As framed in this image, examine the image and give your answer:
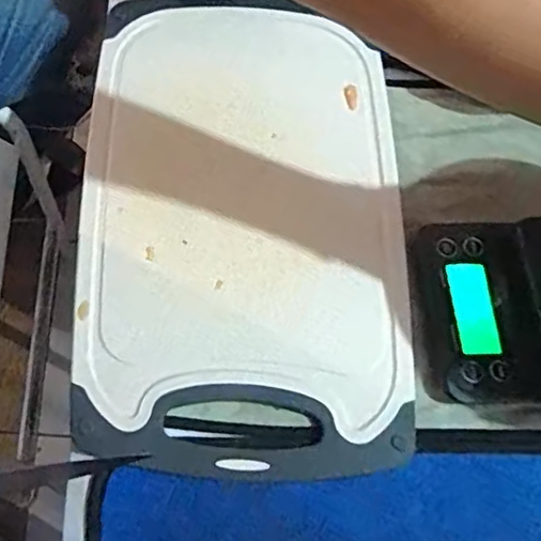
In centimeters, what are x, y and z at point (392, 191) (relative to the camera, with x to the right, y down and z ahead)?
(8.9, -6.1, 50.5)

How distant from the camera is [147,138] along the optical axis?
0.484 metres

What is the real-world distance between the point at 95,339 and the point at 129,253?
67mm

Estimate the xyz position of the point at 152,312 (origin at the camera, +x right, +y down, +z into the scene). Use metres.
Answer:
(-0.085, 0.029, 0.444)

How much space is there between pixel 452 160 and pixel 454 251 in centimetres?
8.2

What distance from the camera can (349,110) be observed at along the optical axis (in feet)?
1.720

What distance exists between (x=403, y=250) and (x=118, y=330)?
21.6 centimetres

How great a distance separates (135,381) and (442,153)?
29.9 centimetres

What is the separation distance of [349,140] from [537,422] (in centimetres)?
23.6

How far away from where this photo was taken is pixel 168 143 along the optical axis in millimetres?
485

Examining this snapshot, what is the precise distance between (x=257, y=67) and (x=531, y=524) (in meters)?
0.375

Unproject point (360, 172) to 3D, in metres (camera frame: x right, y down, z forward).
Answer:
(0.066, -0.076, 0.508)

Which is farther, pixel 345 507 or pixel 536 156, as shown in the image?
pixel 536 156

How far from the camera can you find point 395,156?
51.8 centimetres

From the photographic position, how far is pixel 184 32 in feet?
1.701

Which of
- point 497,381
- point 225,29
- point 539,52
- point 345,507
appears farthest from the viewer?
point 225,29

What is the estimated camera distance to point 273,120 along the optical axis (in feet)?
1.666

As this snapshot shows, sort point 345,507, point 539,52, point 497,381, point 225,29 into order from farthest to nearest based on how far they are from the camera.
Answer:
point 225,29 → point 497,381 → point 345,507 → point 539,52

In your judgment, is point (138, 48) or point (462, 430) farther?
point (138, 48)

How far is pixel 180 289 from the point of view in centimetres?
45.2

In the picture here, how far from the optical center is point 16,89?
54.1cm

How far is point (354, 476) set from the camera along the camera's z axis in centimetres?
42.8
